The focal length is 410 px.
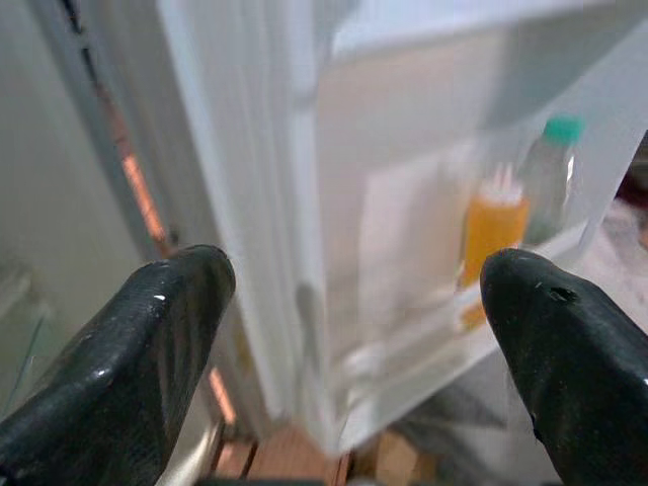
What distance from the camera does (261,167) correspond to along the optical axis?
167 millimetres

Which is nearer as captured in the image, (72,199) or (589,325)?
(589,325)

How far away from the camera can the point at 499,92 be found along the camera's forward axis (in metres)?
0.34

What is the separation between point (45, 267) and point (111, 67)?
0.493 feet

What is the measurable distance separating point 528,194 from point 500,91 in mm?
126

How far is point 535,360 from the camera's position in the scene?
79 millimetres

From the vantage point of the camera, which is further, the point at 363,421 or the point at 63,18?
the point at 363,421

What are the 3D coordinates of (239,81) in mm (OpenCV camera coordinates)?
(-33, -60, 150)

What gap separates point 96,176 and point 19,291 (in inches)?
4.67

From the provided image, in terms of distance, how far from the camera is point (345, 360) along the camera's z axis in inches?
11.87

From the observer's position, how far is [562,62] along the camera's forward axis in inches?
13.58

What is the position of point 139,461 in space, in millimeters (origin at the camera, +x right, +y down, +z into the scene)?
(-29, 33, 63)

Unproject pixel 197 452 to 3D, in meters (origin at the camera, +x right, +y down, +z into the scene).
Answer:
(-0.133, 0.212, 0.414)

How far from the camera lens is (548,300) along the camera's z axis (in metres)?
0.07

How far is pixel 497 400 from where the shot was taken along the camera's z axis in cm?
72.1

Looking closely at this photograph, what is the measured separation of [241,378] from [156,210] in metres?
0.17

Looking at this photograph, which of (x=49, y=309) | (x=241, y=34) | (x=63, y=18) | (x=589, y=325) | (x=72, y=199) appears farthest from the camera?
(x=49, y=309)

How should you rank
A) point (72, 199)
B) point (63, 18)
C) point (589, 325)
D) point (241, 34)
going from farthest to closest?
point (72, 199) > point (63, 18) > point (241, 34) > point (589, 325)

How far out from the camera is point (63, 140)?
0.681ft

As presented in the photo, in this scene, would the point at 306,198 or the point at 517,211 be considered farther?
the point at 517,211

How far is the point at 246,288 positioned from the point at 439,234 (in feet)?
0.79

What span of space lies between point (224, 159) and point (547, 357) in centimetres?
14.4

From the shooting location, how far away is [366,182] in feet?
1.04
